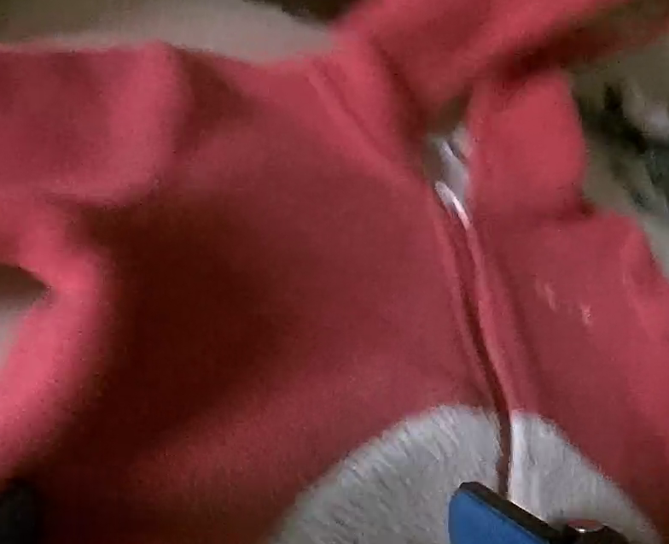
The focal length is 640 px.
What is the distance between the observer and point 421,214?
1.007 feet

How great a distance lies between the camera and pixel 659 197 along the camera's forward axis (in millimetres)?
546

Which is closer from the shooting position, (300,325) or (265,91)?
(300,325)

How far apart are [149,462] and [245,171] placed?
0.433ft

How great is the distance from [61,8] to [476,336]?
26.6 centimetres

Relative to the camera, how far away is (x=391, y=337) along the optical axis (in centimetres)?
25.0

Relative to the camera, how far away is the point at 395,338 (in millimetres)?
250

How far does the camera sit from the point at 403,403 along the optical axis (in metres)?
0.232

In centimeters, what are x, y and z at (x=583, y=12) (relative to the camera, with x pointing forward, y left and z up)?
(32.1, -14.0, 14.3)

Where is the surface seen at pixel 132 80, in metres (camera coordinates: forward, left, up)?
(0.262, 0.084, 0.084)

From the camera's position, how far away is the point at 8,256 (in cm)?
17.8

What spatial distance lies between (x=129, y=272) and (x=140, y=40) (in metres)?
0.176

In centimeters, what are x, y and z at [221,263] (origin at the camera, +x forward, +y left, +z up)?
(22.9, 4.0, 0.3)

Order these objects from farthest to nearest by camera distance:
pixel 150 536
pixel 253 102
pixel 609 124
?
pixel 609 124, pixel 253 102, pixel 150 536

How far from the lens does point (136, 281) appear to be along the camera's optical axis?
0.654 feet

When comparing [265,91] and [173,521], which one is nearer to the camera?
[173,521]

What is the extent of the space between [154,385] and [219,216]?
7.7 centimetres

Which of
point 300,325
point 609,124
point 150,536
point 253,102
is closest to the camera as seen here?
point 150,536

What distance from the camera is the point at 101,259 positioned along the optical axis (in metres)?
0.185

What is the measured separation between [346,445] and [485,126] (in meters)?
0.216

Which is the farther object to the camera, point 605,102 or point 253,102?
point 605,102

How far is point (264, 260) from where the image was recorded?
24.2cm

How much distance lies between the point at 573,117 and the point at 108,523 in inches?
12.92
